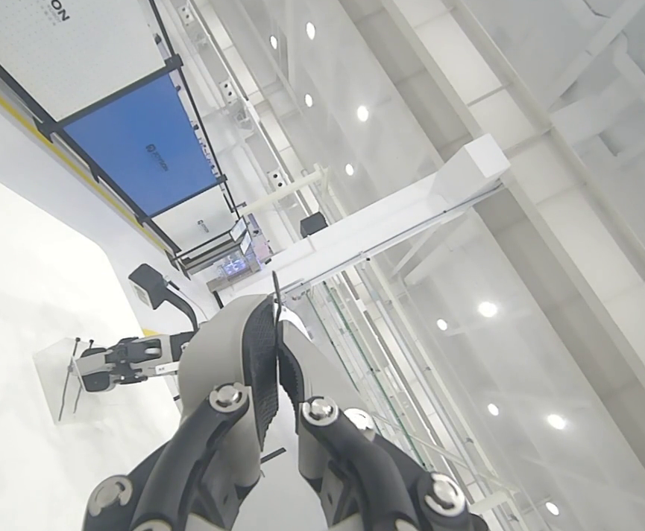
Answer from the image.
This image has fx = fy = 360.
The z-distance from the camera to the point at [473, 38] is 352 centimeters.
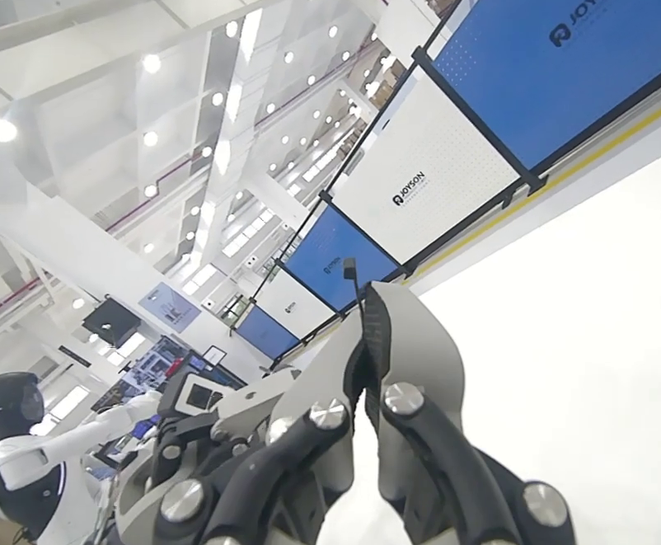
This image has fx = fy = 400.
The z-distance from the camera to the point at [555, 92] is 194 centimeters.
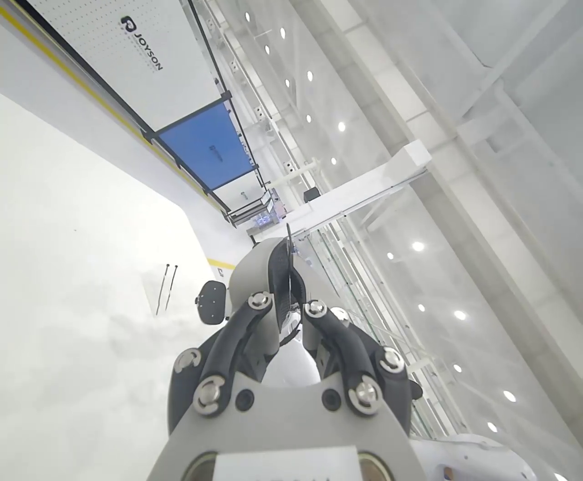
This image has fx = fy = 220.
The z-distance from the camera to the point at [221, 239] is 294 centimeters.
